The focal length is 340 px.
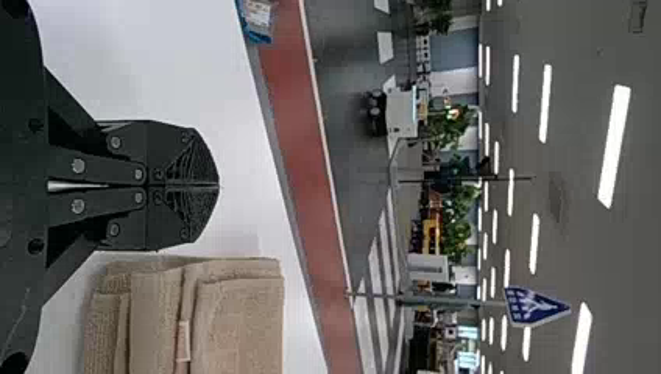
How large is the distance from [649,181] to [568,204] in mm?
2001

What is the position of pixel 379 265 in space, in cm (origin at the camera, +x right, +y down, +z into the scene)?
(78.0, 127.9, 539.1)

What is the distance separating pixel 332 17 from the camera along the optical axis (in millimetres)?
3578

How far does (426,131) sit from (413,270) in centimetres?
358.5

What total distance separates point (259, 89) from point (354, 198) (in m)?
2.383

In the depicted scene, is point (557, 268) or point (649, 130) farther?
point (557, 268)

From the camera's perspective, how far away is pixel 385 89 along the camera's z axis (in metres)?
6.748

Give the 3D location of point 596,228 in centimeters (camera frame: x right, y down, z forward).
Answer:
(317.1, 51.0, 399.0)

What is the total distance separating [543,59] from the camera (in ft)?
18.656

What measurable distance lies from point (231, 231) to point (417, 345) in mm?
9691

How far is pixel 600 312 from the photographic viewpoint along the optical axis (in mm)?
3958

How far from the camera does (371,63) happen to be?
18.275ft

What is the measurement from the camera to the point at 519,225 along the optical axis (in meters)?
7.605

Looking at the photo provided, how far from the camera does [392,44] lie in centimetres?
773.0

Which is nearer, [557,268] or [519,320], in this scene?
[519,320]

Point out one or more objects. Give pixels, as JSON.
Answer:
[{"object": "small pale tag", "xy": [183, 342]}]

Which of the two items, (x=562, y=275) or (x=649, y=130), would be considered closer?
(x=649, y=130)

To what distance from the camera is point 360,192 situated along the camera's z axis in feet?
14.726
